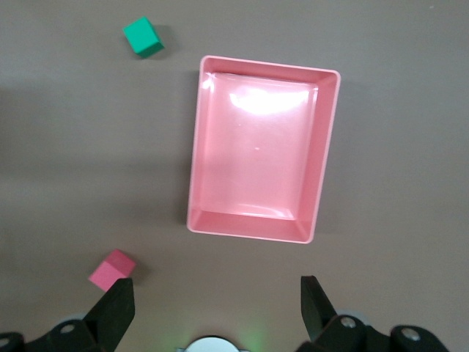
the green cube near (143,37) width (real) - 0.05 m
which nearer the red cube near (112,270) or the green cube near (143,37) - the green cube
the tray z distance from camera - 0.58 m
